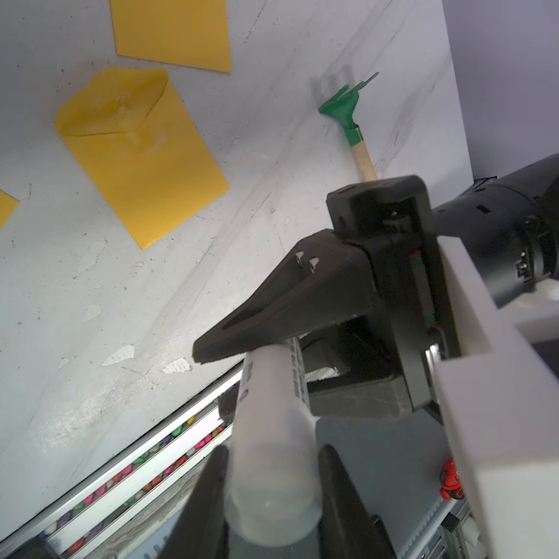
A ruler laid along the glue stick would read about 60 millimeters.
The glue stick has a width of 24 millimeters.
Comparing the green rake with the glue stick, the object at greater depth is the green rake.
